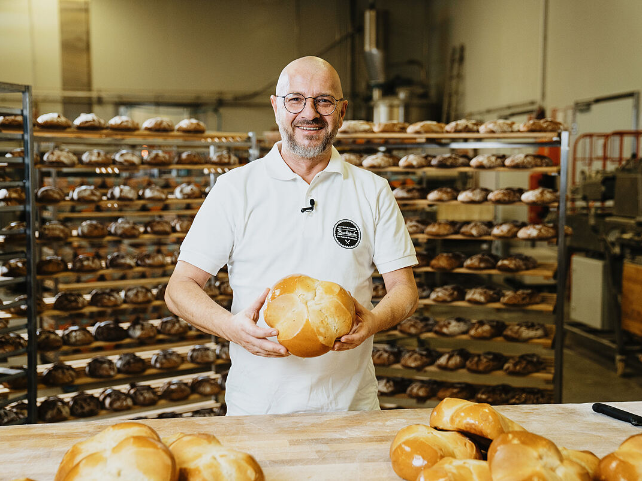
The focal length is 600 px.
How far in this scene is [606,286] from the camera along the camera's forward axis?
213 inches

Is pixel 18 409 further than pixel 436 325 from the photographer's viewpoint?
No

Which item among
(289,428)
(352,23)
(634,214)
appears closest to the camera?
(289,428)

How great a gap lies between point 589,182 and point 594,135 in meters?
0.86

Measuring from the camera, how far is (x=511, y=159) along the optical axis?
393 centimetres

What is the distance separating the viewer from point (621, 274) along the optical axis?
523 centimetres

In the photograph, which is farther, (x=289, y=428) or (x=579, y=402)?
(x=579, y=402)

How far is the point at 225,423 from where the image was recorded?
1.41 meters

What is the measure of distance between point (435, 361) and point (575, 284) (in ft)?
8.35

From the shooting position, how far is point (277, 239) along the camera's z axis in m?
1.82

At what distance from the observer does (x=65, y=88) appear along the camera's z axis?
10337 mm

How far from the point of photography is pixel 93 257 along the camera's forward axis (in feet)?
12.5

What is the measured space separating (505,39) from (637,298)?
5336 mm

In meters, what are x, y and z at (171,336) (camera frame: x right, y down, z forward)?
(-0.99, 0.64, 3.96)

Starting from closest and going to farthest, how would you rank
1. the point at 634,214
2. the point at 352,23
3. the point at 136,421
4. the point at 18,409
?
1. the point at 136,421
2. the point at 18,409
3. the point at 634,214
4. the point at 352,23

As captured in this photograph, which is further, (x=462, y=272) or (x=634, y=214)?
(x=634, y=214)

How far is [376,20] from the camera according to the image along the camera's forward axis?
1075cm

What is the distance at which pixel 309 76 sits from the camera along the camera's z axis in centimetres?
175

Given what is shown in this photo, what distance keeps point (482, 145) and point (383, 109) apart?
6.57 m

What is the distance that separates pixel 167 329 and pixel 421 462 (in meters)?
3.11

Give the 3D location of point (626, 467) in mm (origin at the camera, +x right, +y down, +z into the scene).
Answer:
(491, 366, 958)

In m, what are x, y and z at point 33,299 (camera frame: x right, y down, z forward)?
(-1.56, 0.32, 3.24)

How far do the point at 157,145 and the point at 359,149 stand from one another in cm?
320
